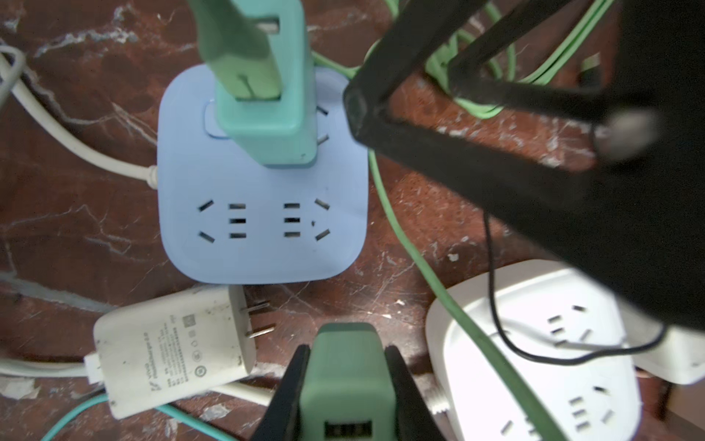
Looking at this photo, is pixel (328, 256) or pixel (476, 115) farther from where the picture was taken?
=> Pixel (476, 115)
At what distance from the camera does pixel (462, 121) appear?
=> 155 mm
Tell me how far into the scene pixel (164, 323) sits, measured from the camera.
=> 116 mm
